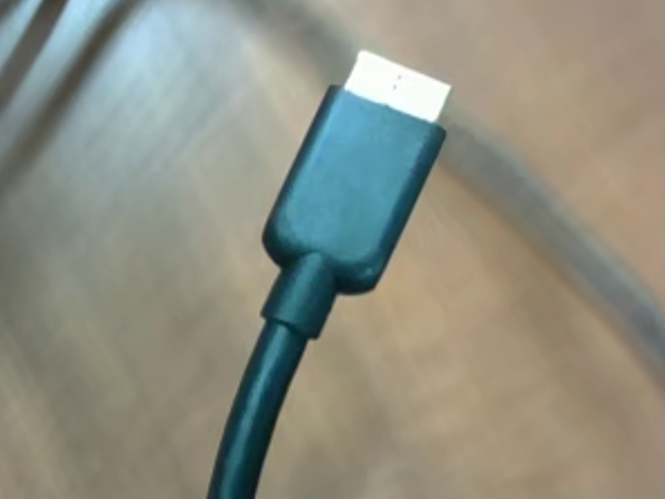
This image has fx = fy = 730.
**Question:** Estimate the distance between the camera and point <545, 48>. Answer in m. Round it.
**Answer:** 0.21 meters.

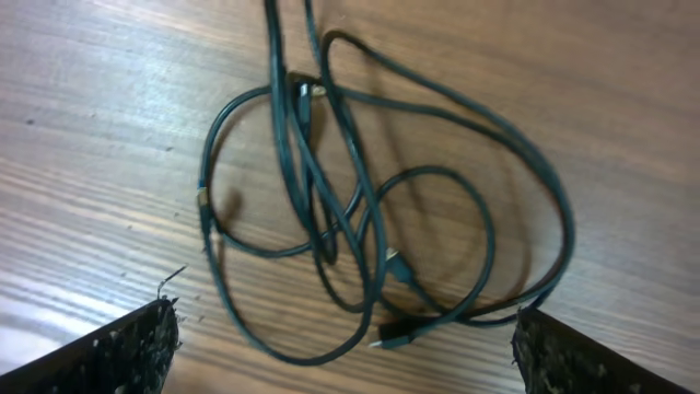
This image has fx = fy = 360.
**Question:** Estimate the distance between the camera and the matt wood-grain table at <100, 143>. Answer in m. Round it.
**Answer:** 0.26 meters.

